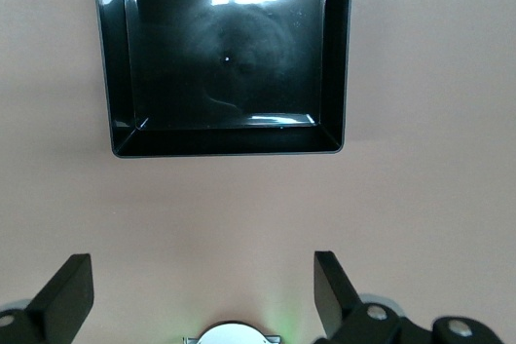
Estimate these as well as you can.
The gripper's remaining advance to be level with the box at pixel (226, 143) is 39 centimeters.
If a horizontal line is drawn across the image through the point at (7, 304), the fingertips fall above it.
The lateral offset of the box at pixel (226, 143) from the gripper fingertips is 1 centimeter to the right.
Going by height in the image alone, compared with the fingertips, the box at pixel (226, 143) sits higher.
